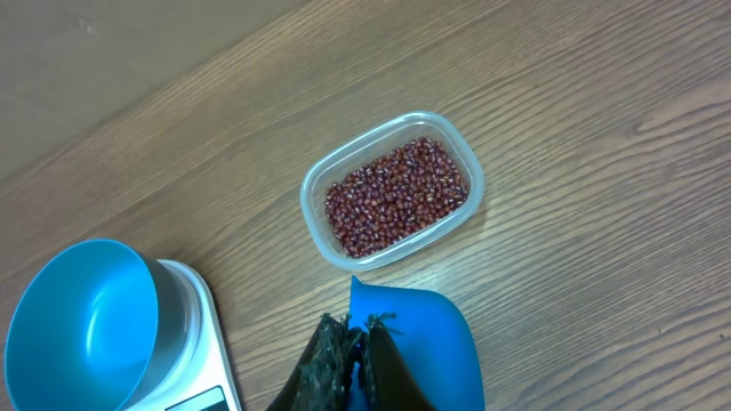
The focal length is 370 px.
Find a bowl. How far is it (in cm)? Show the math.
Pixel: (417, 125)
Endpoints: (309, 232), (472, 150)
Span in pixels = sqrt((472 - 309)**2 + (232 - 150)**2) = 182 px
True span ~ 16.2 cm
Distance from the camera = focal length * true span / span in pixels = 370 * 16.2 / 182 = 32.9 cm
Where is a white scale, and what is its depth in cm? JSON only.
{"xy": [197, 388], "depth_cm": 37.4}
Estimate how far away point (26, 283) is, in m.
0.498
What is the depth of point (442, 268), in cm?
37.2
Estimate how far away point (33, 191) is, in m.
0.547
